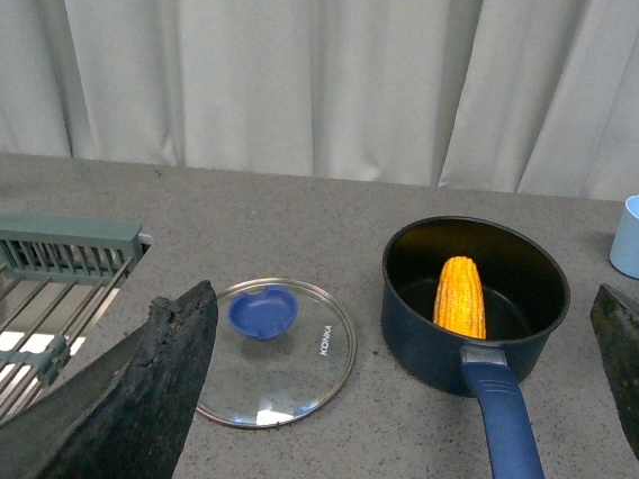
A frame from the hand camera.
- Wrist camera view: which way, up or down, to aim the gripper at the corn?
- Move the hand down.
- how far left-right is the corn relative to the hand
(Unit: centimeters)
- 7.8 cm to the right, more or less.
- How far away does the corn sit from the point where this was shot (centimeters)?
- Looks like 39.8 cm.
